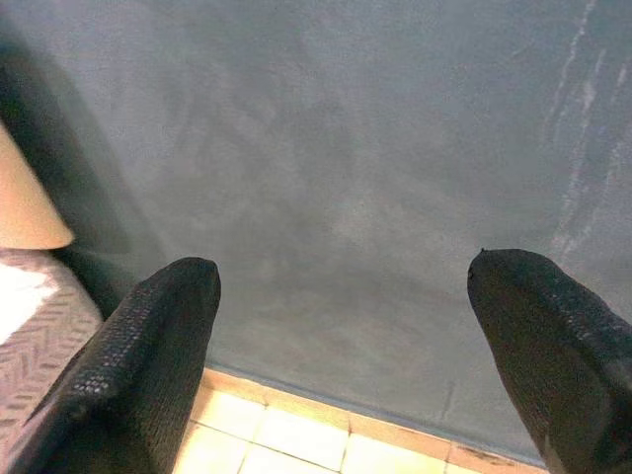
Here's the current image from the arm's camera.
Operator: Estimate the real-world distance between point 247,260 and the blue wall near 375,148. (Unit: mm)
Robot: 268 mm
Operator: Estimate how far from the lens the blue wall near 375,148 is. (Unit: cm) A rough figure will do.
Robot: 40 cm
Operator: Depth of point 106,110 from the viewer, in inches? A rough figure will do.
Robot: 19 in
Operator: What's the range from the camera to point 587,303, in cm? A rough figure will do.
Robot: 7 cm
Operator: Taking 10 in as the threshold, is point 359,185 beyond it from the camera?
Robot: yes
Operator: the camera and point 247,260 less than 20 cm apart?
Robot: no
